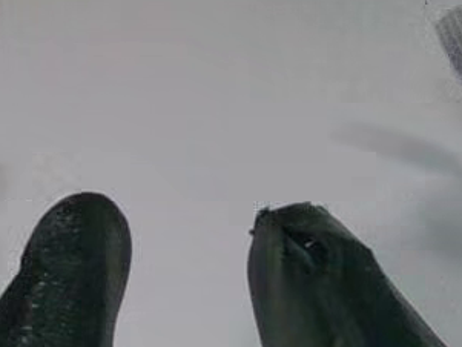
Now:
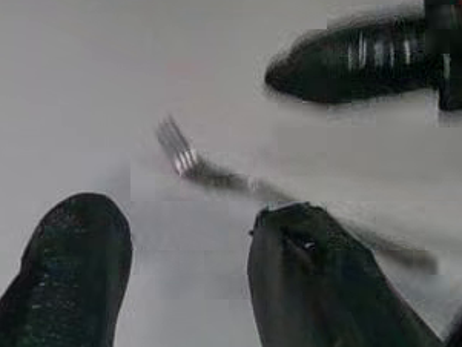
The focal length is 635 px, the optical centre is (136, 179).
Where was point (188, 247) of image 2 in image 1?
hidden
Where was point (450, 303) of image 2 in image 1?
out of view
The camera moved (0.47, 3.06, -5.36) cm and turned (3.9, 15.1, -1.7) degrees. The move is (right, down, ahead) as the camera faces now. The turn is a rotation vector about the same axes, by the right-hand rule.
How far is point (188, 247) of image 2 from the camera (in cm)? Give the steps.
Same point in image 1: hidden, so can't triangulate
Depth ~ 35.4 cm
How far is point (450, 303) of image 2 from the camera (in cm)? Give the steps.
Same point in image 1: out of view, so can't triangulate
Depth ~ 33.2 cm
